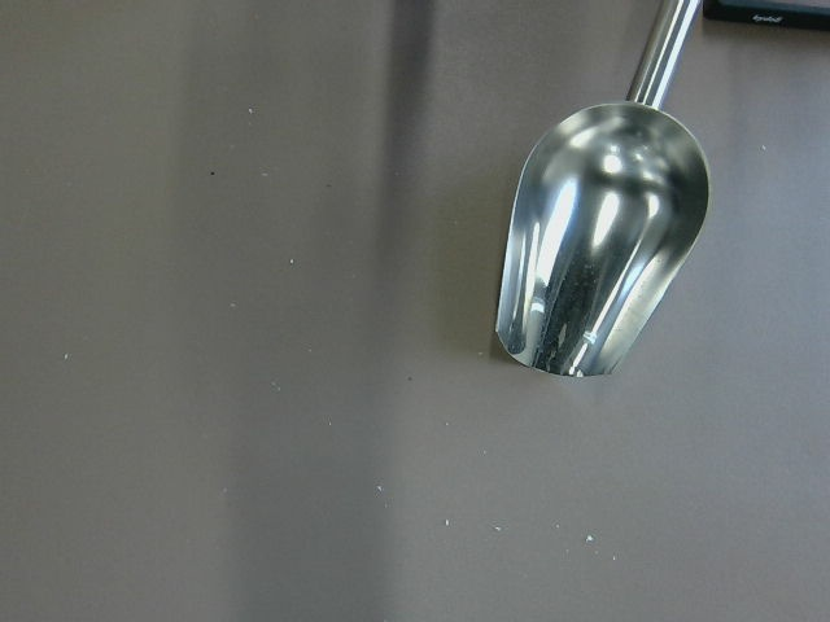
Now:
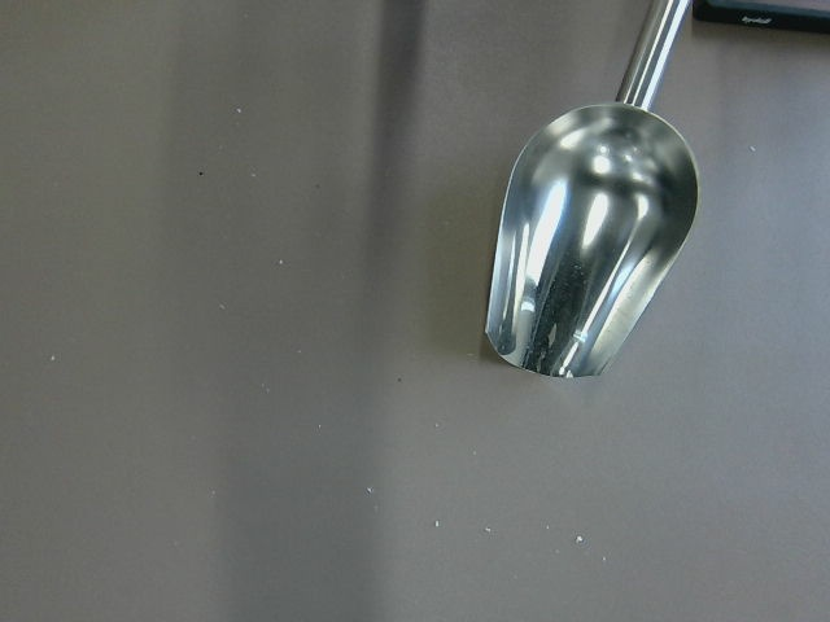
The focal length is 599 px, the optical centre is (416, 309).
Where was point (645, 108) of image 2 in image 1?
[655, 106]
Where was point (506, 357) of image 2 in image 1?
[516, 356]
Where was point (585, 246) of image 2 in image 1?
[595, 246]
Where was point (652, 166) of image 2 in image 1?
[663, 165]
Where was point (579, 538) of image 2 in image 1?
[589, 537]
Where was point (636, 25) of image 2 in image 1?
[646, 24]
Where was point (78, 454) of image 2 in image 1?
[90, 451]
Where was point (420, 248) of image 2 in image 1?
[430, 247]
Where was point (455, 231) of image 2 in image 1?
[465, 230]
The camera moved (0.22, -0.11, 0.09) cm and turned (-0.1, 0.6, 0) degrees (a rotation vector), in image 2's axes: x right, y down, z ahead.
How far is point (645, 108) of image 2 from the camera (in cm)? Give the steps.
Match in image 1: (655, 106)
Lens distortion: small
Without the rotation = (655, 106) rotated by (0.1, -0.6, 0) degrees = (648, 106)
Disparity in x = 648 - 645 = 3 px, too small to triangulate
Depth: about 30.2 cm
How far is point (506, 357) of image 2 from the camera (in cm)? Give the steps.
Match in image 1: (516, 356)
Lens distortion: small
Without the rotation = (516, 356) rotated by (0.1, -0.6, 0) degrees = (510, 355)
Disparity in x = 510 - 506 = 4 px, too small to triangulate
Depth: about 33.2 cm
